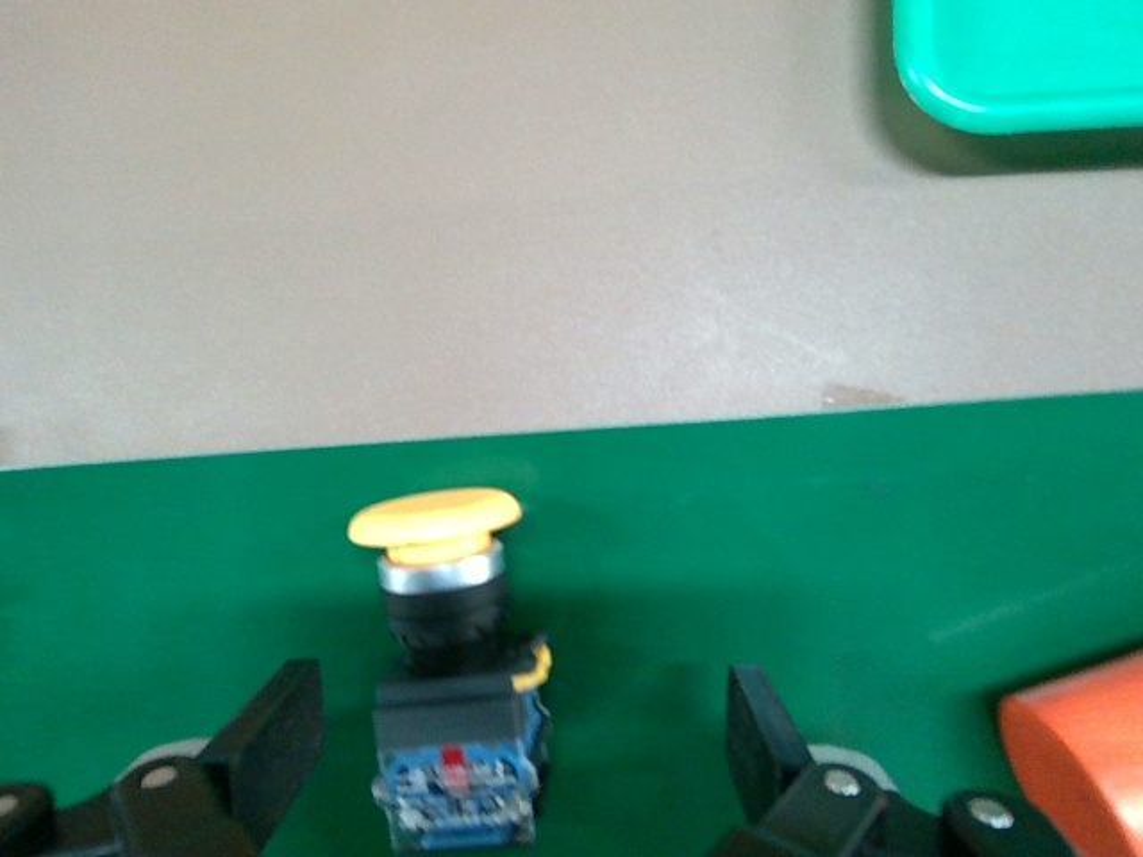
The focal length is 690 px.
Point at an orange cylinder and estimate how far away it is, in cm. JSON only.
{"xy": [1068, 731], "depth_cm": 14.2}
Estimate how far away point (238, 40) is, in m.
0.276
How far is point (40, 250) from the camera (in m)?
0.277
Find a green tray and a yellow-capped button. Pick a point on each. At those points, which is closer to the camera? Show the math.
Green tray: at (993, 66), depth: about 24.4 cm
Yellow-capped button: at (431, 527), depth: about 16.3 cm
Comparison: 16.3 < 24.4
Answer: yellow-capped button
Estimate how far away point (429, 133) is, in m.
0.265
